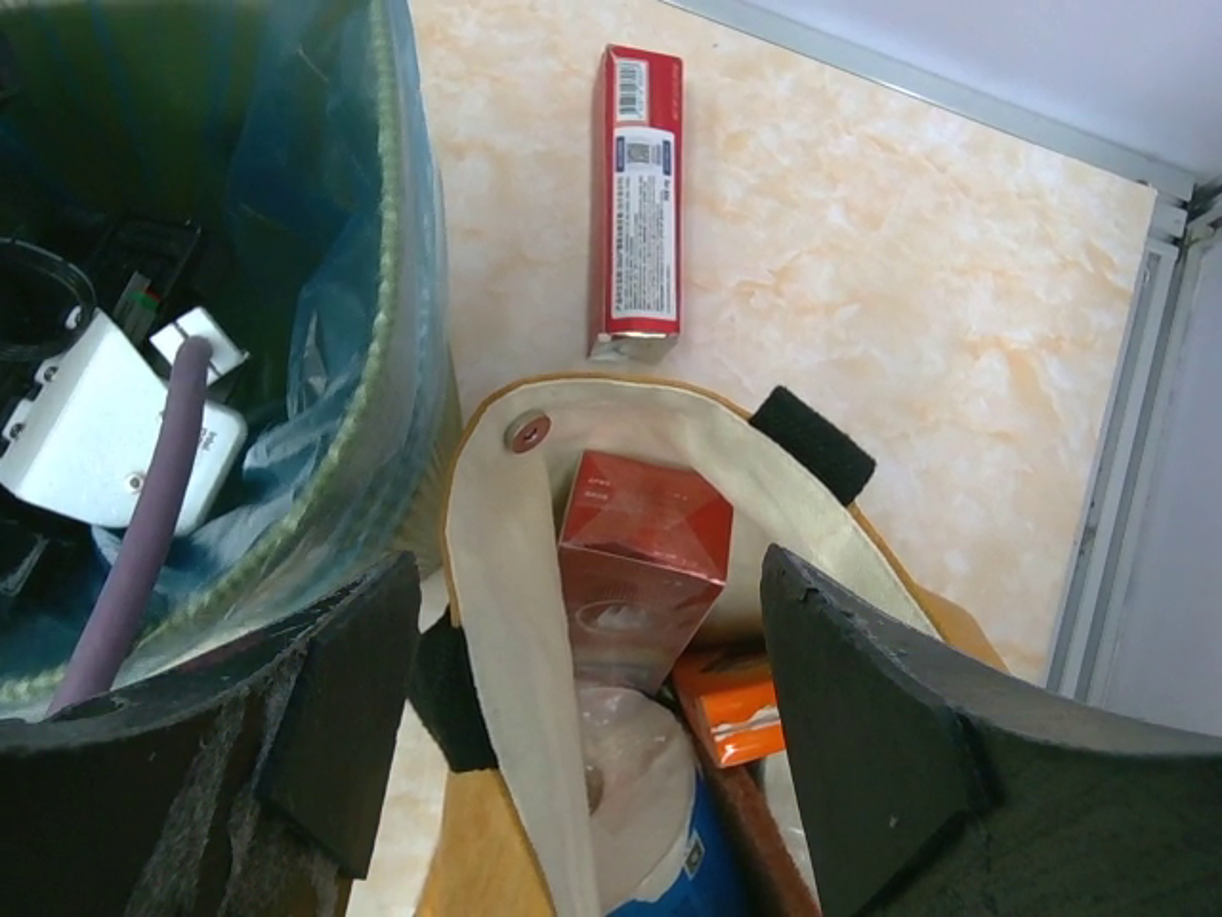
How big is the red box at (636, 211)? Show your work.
Real size ≈ 18.8 cm
Edges: (635, 358), (638, 51)
Size in pixels = √((638 − 635)² + (358 − 51)²) = 307 px
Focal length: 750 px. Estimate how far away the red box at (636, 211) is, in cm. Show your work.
Distance = focal length × real size / size in pixels = 750 × 18.8 / 307 = 45.9 cm
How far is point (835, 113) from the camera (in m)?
0.499
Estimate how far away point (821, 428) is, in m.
0.191
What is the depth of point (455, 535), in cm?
18.6
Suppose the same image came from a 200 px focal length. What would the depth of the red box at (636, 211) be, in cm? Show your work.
Distance = focal length × real size / size in pixels = 200 × 18.8 / 307 = 12.2 cm
